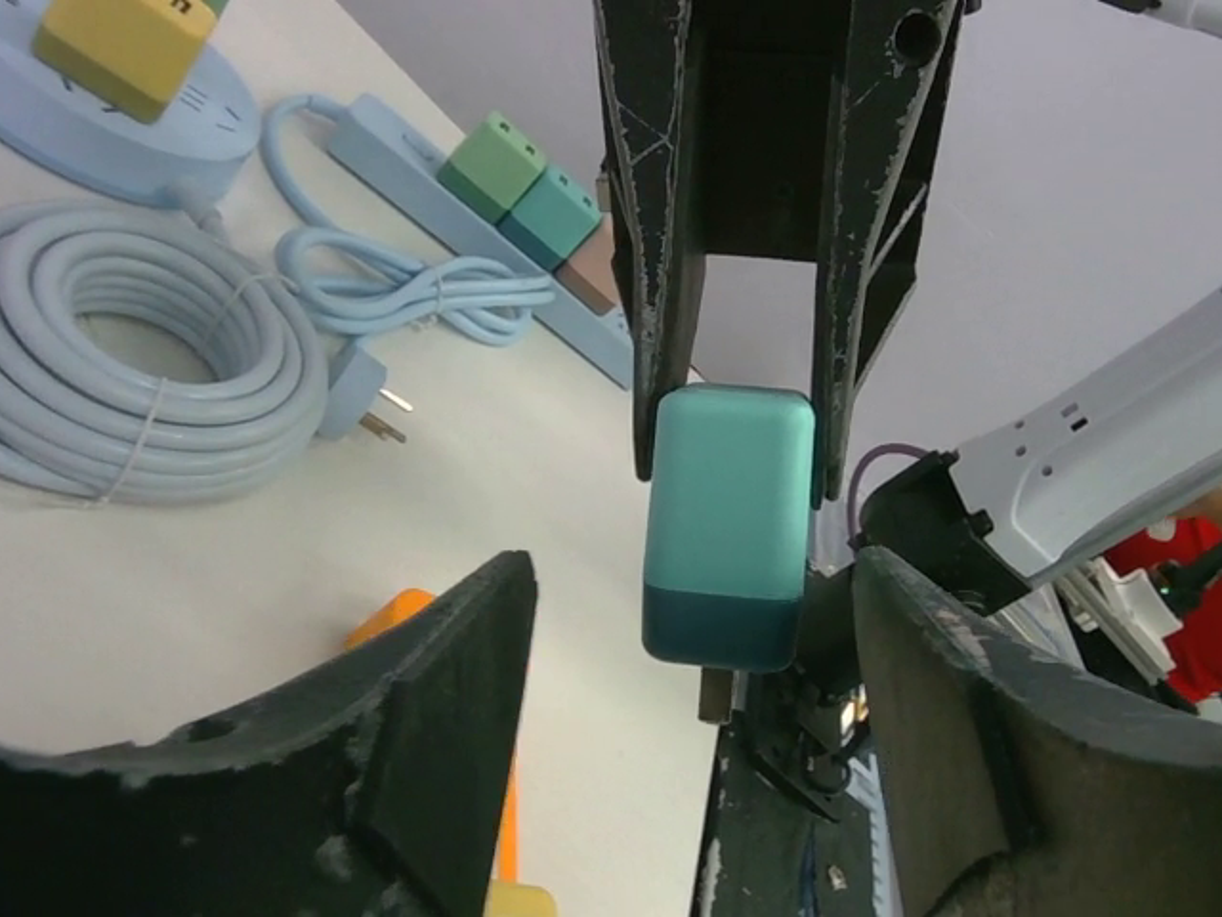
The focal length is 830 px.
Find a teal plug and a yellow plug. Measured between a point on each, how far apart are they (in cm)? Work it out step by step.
Teal plug: at (734, 457), depth: about 13.4 cm
Yellow plug: at (121, 46), depth: about 28.8 cm
Gap across the image: about 25.5 cm
Depth gap = 28.8 - 13.4 = 15.4 cm
Total distance = sqrt(gap across the image^2 + depth gap^2) = sqrt(25.5^2 + 15.4^2) = 29.8 cm
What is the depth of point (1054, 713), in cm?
7.4
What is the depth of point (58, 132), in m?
0.290
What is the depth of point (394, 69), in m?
0.562
